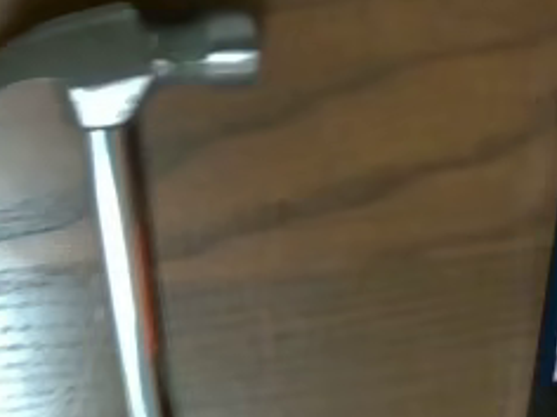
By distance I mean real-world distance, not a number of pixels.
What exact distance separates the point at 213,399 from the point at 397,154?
2.96 inches

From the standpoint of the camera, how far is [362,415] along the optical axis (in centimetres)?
20.5

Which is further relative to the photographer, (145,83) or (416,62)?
(416,62)

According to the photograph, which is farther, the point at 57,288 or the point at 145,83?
the point at 57,288

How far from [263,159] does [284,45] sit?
2.5cm

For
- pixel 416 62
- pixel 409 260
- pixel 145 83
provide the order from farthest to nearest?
1. pixel 409 260
2. pixel 416 62
3. pixel 145 83

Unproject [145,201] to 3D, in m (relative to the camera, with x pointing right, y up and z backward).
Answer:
(-0.030, 0.002, -0.168)

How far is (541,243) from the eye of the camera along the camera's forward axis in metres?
0.195

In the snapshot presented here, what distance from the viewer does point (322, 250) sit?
182 mm

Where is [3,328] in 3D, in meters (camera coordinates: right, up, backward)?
(-0.064, -0.028, -0.173)

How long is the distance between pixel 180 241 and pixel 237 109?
0.109ft

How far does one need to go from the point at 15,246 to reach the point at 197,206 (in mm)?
42

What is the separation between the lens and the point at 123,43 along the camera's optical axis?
13.9 centimetres

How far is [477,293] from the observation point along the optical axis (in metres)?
0.197

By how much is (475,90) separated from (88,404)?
116 mm

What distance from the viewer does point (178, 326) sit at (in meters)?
0.183

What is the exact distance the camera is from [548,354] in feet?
0.671

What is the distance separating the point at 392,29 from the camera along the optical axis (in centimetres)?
16.4

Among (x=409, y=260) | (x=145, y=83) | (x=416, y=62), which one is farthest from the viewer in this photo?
(x=409, y=260)

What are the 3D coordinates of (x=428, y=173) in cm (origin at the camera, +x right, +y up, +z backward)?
(3.3, 0.8, -18.0)

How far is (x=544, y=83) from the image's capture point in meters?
0.177

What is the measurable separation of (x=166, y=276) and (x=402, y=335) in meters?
0.061
